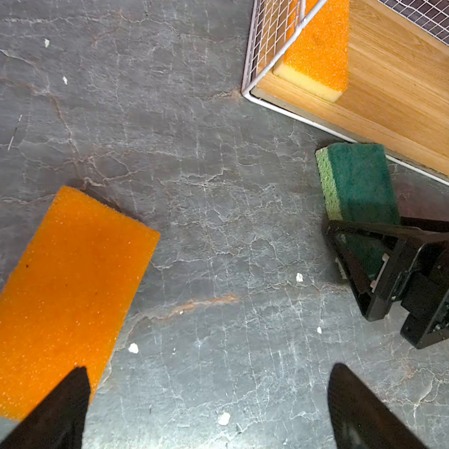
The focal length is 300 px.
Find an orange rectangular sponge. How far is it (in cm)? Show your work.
Position in the image: (54, 322)
Edges: (3, 288), (112, 349)
Apparent size = √((112 − 3)² + (349 − 288)²) = 125 px
Real size ≈ 6.7 cm
Distance from the camera = focal length × real size ÷ apparent size = 300 × 6.7 ÷ 125 = 16.1 cm
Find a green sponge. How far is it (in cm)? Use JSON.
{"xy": [353, 167], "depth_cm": 28.3}
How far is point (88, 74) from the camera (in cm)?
22.7
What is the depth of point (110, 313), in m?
0.181
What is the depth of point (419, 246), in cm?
19.0
